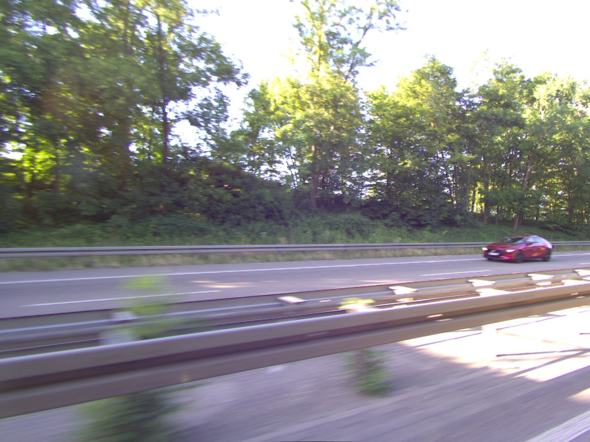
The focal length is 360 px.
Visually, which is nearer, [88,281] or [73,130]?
[88,281]

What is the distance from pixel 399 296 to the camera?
571cm

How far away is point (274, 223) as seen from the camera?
852 inches

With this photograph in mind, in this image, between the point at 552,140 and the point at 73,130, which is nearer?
the point at 73,130

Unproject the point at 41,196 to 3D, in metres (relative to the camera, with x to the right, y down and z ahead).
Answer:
(-11.22, -1.02, 16.92)

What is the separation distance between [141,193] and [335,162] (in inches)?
501

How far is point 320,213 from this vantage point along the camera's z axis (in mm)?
24576

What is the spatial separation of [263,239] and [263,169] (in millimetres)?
16036

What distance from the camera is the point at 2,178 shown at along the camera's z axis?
16912mm

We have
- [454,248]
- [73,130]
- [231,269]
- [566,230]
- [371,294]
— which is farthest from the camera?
[566,230]

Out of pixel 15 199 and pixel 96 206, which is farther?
pixel 96 206

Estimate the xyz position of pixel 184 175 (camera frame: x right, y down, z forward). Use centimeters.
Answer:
(-706, -282, 2385)

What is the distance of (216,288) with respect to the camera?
9.64 meters

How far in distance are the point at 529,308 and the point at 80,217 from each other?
1950cm

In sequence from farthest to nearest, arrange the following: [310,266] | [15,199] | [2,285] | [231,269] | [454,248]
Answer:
[454,248]
[15,199]
[310,266]
[231,269]
[2,285]

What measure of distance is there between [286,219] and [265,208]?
1.46 meters

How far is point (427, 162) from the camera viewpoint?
1090 inches

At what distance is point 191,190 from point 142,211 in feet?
8.92

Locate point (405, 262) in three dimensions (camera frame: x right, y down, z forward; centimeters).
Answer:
(506, 183, 1626)

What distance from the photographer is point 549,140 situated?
102ft

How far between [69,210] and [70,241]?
316cm

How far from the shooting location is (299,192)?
85.8ft

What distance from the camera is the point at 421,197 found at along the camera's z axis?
1121 inches
